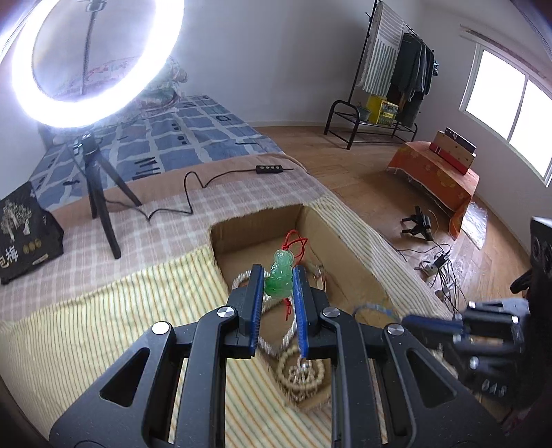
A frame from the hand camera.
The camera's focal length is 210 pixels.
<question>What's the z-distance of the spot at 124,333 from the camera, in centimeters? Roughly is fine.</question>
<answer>Depth: 19 centimeters.</answer>
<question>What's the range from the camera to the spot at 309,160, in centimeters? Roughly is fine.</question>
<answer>Around 137 centimeters.</answer>
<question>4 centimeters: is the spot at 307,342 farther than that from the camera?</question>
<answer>yes</answer>
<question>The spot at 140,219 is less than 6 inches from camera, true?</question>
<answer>no</answer>
